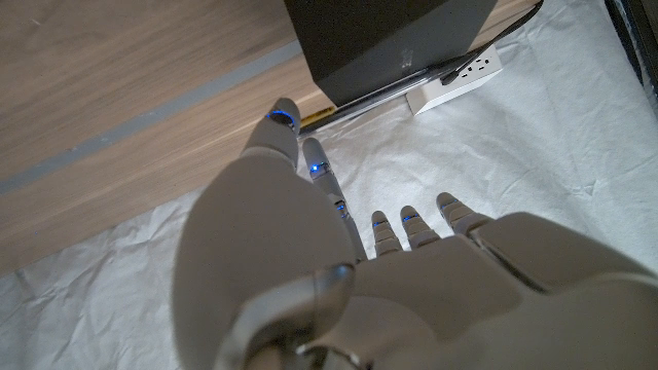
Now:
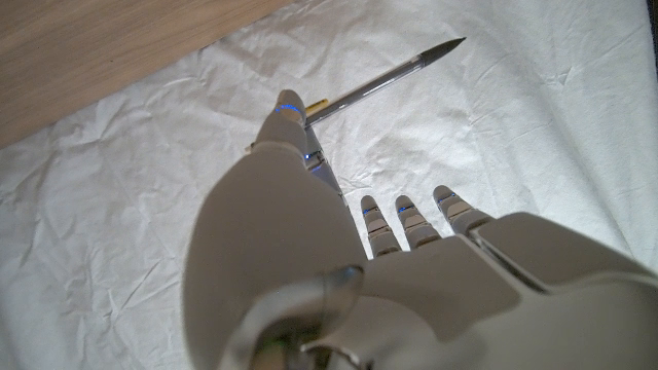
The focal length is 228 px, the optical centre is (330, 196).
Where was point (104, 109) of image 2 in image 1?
[158, 214]
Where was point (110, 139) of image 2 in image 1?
[159, 240]
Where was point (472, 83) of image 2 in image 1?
[497, 196]
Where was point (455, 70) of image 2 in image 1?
[479, 184]
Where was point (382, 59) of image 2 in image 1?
[409, 175]
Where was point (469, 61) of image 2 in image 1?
[492, 176]
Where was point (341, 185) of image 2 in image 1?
hidden
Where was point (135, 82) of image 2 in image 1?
[188, 192]
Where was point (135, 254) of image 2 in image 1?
[161, 353]
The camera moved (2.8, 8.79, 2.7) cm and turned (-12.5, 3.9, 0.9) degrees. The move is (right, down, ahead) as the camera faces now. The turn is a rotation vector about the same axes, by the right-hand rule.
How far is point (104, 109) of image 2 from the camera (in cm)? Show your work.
Same point in image 1: (158, 214)
Lens distortion: small, but non-square pixels can throw off triangulation
Estimated depth ≈ 42.2 cm
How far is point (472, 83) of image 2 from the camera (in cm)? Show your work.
Same point in image 1: (497, 196)
Lens distortion: small, but non-square pixels can throw off triangulation
Estimated depth ≈ 41.1 cm
